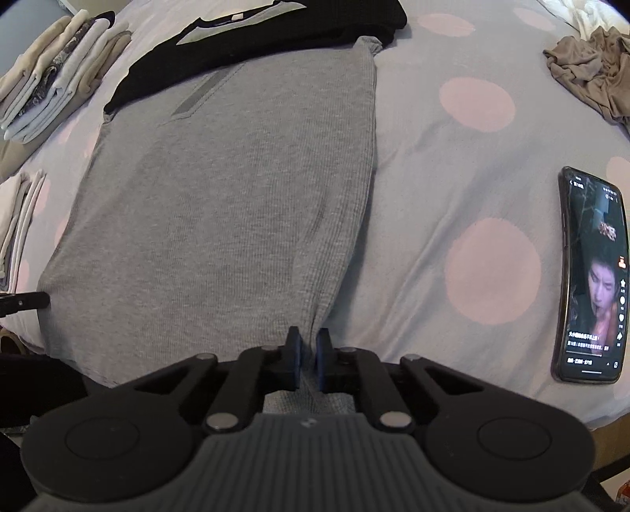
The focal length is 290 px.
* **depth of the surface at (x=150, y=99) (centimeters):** 30.4
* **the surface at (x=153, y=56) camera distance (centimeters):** 33.5
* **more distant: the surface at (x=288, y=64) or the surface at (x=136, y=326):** surface at (x=288, y=64)
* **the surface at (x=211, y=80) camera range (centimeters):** 27.7
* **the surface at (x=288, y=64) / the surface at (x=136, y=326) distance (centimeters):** 29.3
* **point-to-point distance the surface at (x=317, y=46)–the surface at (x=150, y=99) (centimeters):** 22.8
